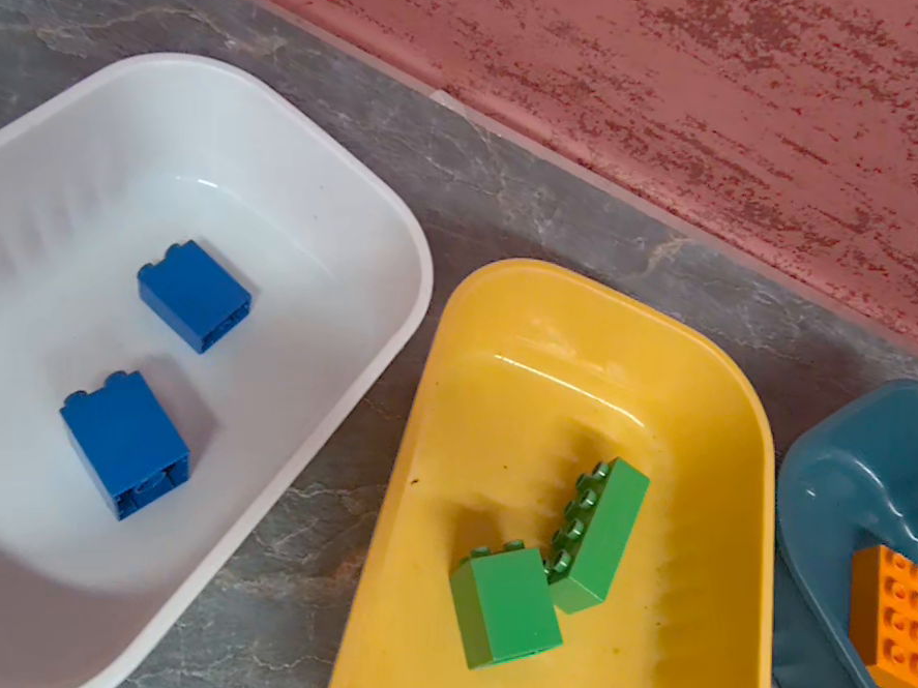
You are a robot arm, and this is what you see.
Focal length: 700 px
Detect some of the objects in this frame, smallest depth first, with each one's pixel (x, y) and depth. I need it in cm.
- blue toy brick: [136, 454], 26.3 cm
- green toy brick: [505, 610], 28.2 cm
- green toy brick: [582, 566], 30.0 cm
- blue toy brick: [187, 288], 31.3 cm

